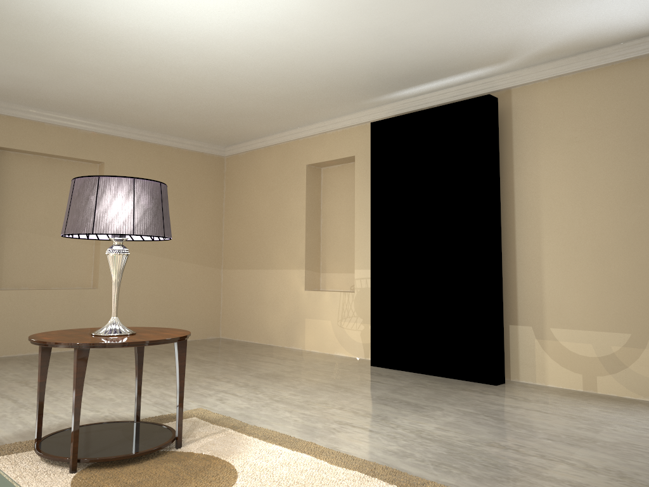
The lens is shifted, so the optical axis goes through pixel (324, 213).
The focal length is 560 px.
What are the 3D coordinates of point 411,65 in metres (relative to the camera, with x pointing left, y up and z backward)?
(-0.66, 1.12, -4.27)

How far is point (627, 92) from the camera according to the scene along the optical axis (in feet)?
12.5

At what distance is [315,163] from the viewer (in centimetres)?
592

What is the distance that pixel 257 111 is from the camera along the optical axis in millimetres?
5504

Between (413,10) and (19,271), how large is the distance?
4.43m

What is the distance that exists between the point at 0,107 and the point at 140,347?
367 centimetres

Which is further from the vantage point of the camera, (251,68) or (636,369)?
(251,68)

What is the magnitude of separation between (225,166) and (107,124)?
1562 mm

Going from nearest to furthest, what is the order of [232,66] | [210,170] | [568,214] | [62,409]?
[62,409]
[568,214]
[232,66]
[210,170]

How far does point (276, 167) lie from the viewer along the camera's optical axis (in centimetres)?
636

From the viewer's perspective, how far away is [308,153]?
6.00m

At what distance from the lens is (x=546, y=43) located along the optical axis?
3.84 meters

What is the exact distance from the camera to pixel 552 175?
13.5ft

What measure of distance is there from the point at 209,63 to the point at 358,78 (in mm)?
1187

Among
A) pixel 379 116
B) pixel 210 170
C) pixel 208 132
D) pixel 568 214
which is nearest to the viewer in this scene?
pixel 568 214

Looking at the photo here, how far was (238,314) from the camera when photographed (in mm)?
6629

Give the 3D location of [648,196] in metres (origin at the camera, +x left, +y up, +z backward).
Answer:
(-2.11, 0.11, -3.66)

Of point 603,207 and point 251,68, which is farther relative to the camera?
point 251,68

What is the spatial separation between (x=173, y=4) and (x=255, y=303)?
12.6 ft

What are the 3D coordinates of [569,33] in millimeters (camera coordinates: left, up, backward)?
(-1609, 1178, -3686)

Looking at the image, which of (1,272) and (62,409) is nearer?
(62,409)

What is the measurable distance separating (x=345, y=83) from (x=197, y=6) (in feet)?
5.33

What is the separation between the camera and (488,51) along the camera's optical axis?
3.99 m
